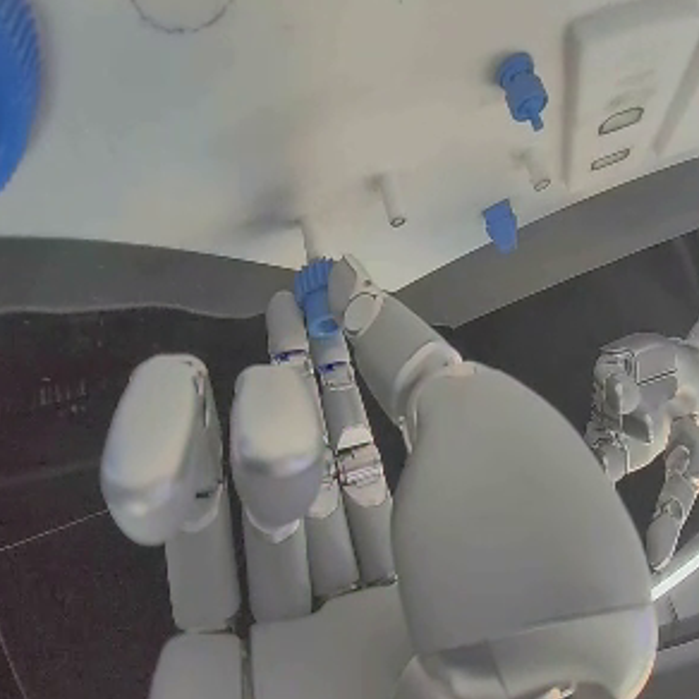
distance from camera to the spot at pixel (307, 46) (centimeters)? 7.3
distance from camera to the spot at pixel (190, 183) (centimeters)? 10.5
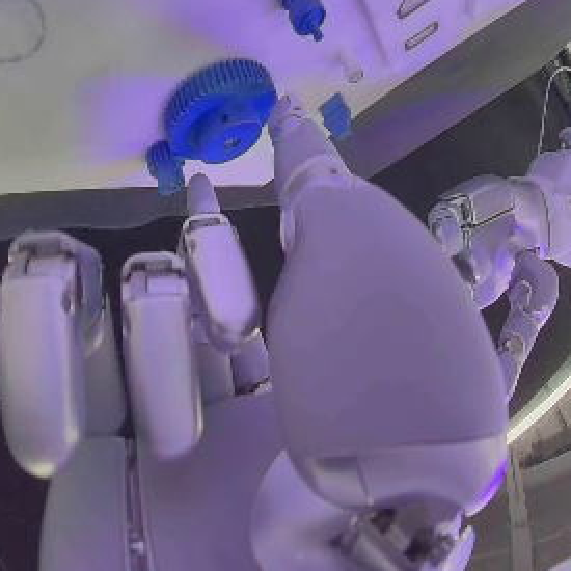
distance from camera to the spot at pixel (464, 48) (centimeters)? 18.1
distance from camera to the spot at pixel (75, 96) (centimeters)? 7.8
